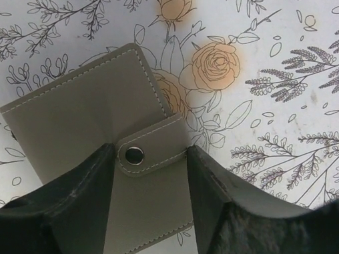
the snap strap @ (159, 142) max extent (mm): 39
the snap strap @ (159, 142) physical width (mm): 23
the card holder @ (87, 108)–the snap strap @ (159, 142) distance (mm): 40
